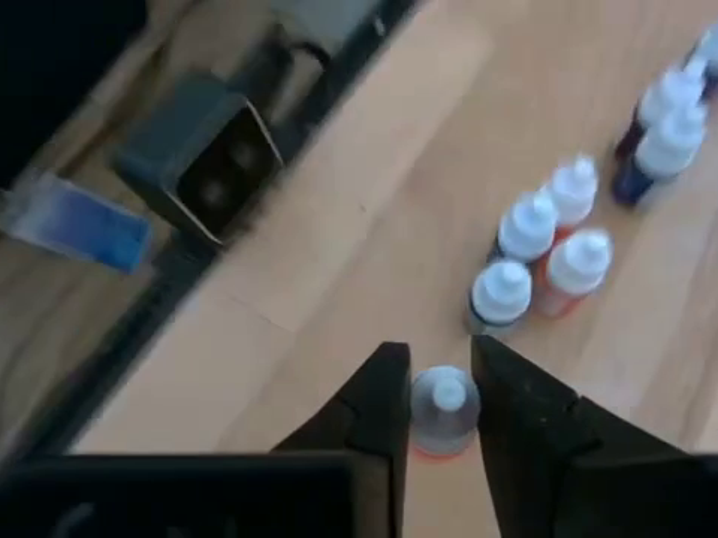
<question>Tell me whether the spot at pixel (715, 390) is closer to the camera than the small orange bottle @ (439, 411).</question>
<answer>No</answer>
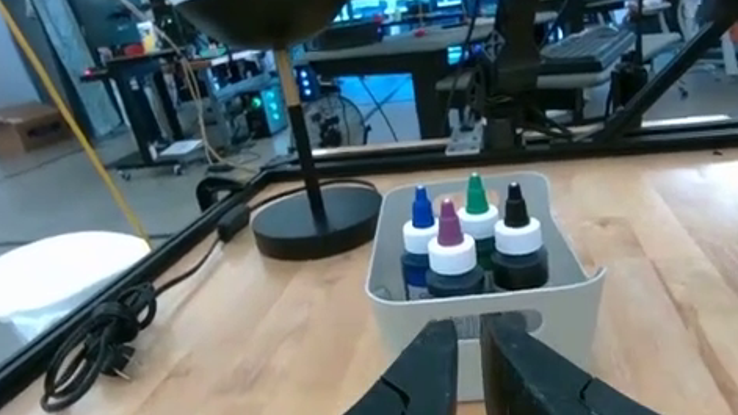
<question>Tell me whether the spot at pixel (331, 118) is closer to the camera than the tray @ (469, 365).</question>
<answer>No</answer>
